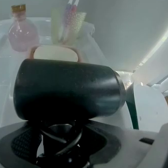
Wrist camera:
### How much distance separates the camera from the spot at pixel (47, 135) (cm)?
7.6

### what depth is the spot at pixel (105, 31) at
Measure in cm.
40.3

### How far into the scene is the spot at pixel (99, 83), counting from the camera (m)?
0.089

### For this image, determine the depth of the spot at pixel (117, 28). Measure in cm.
39.8

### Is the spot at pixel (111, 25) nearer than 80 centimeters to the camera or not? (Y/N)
Y

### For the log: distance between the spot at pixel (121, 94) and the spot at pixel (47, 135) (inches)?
4.2

